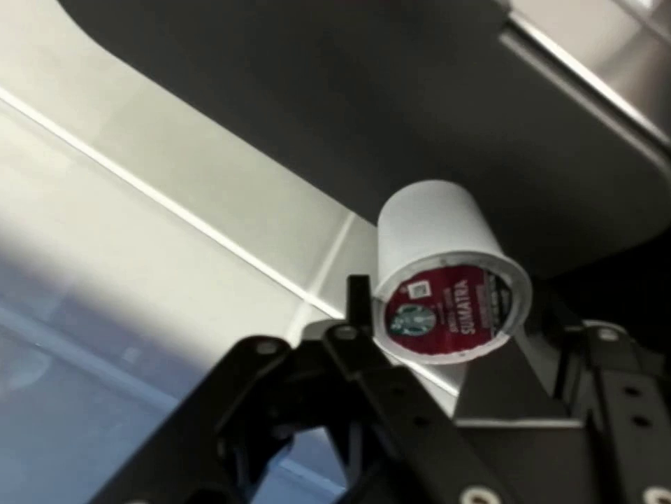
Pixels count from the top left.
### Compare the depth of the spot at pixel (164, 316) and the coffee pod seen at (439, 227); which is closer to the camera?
The coffee pod seen at (439, 227)

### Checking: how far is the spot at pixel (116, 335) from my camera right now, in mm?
295 millimetres

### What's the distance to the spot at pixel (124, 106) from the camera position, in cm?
33.0 centimetres

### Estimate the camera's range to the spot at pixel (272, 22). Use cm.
16.7 centimetres

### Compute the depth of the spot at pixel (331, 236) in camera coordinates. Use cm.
38.4 centimetres

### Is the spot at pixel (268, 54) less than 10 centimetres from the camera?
No

